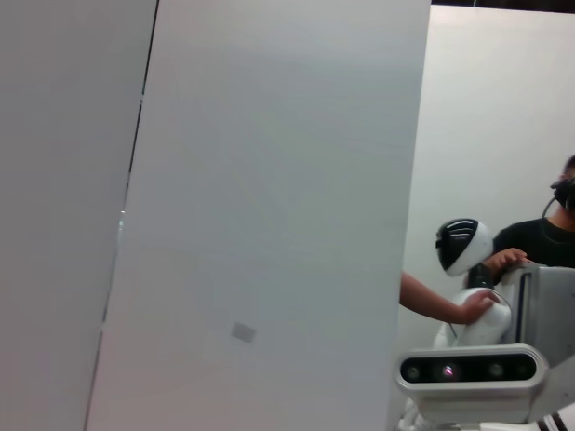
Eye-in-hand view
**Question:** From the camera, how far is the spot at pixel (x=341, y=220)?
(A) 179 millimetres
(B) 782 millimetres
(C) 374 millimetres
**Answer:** B

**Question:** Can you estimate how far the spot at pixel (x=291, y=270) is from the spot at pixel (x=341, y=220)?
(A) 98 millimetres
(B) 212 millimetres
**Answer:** A

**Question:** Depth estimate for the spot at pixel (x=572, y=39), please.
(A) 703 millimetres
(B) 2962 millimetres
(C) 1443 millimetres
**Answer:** B

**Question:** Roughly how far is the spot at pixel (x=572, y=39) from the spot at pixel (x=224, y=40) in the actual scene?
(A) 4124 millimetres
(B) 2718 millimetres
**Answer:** B

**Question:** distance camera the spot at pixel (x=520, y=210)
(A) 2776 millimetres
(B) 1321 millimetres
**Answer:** A

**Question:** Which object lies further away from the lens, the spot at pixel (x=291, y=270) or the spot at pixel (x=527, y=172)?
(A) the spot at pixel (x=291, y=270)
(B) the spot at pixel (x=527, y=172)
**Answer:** B

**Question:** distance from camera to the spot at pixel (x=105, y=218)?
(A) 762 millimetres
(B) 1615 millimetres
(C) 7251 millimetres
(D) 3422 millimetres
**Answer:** A

